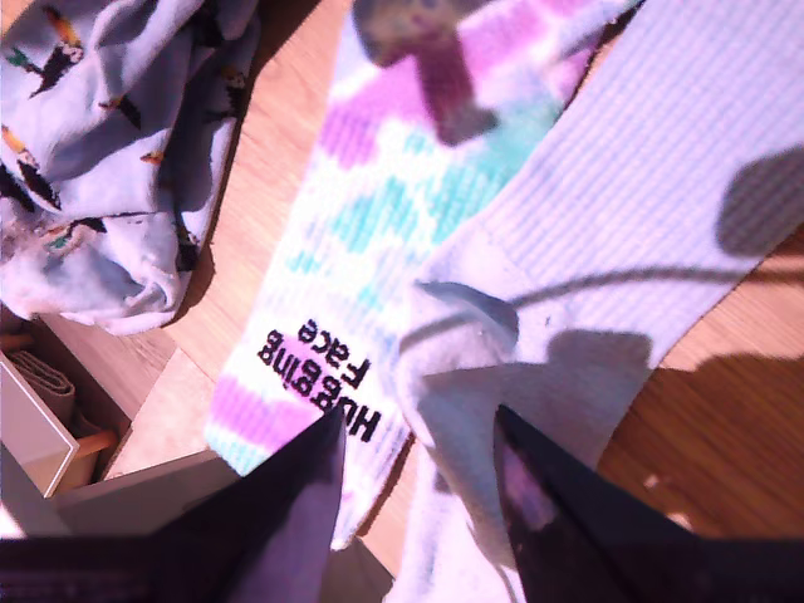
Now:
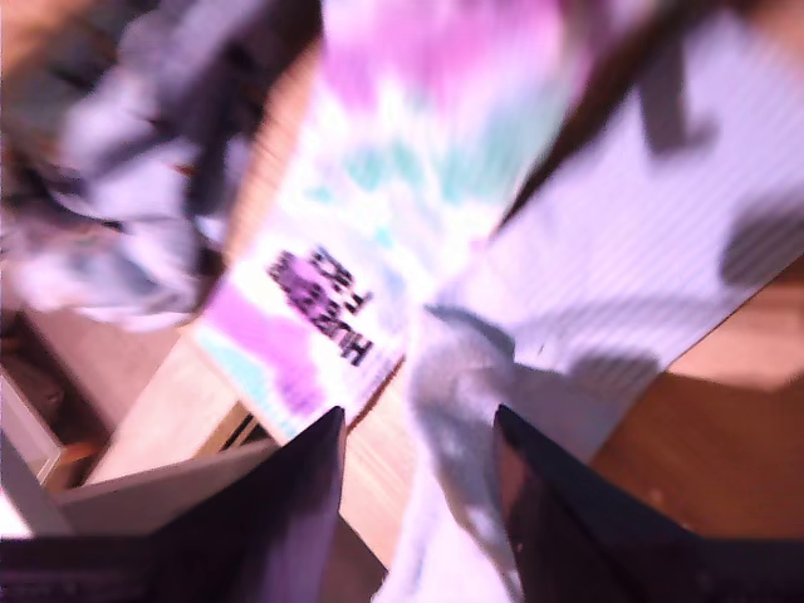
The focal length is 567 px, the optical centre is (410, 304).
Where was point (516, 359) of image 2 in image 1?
[521, 335]
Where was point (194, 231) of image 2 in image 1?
[170, 225]
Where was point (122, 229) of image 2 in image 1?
[93, 226]
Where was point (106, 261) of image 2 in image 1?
[79, 263]
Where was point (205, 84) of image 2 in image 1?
[165, 63]
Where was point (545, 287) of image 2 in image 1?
[545, 256]
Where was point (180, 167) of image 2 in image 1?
[150, 157]
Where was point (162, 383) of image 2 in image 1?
[172, 374]
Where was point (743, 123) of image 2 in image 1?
[751, 61]
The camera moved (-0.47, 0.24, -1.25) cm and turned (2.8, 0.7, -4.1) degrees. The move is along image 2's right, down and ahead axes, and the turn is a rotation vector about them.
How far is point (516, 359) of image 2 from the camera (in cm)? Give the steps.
In image 1: (521, 335)
Lens distortion: small
With the camera's turn undone = (521, 335) rotated by (-2.8, -0.7, 4.1) degrees = (511, 370)
Disparity in y = 370 - 359 = 11 px
Pixels from centre = 370 - 304 = 66 px
Depth = (focal length × move down - pixels from centre × move ahead) / disparity = (567 × 0.24 - 66 × (-1.25)) / 11 = (136.08 - (-82.5)) / 11 = 218.58 / 11 = 19.9 cm
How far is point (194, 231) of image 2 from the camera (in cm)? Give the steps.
In image 1: (170, 225)
Lens distortion: small
With the camera's turn undone = (170, 225) rotated by (-2.8, -0.7, 4.1) degrees = (169, 236)
Disparity in x = 169 - 194 = -25 px
Pixels from centre = 169 - 410 = -241 px
Depth = (focal length × move right - pixels from centre × move ahead) / disparity = (567 × (-0.47) - (-241) × (-1.25)) / (-25) = (-266.49 - 301.25) / (-25) = -567.74 / (-25) = 22.7 cm
